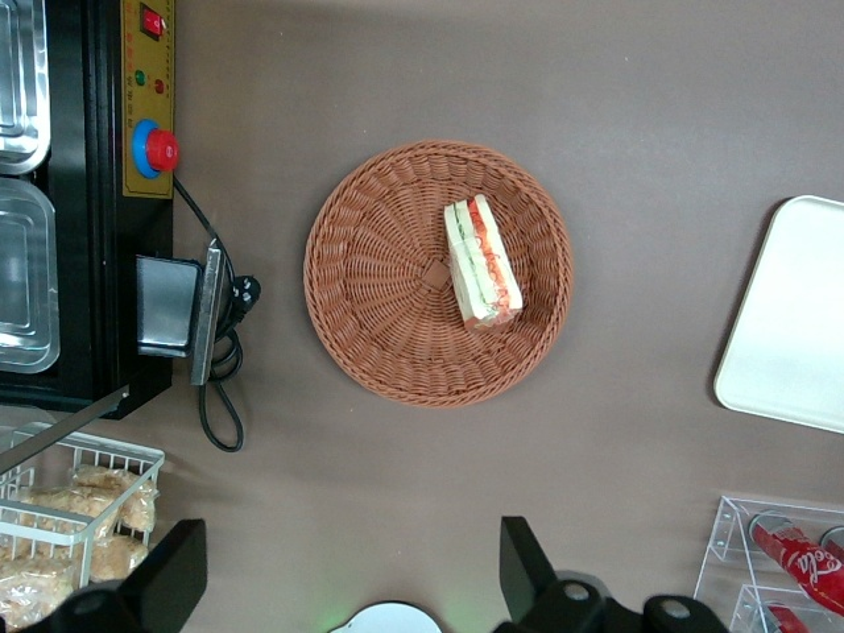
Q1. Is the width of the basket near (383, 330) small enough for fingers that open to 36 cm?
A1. yep

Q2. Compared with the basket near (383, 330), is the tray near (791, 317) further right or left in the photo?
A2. right

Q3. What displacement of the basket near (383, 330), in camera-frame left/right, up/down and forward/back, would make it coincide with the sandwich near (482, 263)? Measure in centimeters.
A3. 10.7 cm right, 6.8 cm up, 9.5 cm back

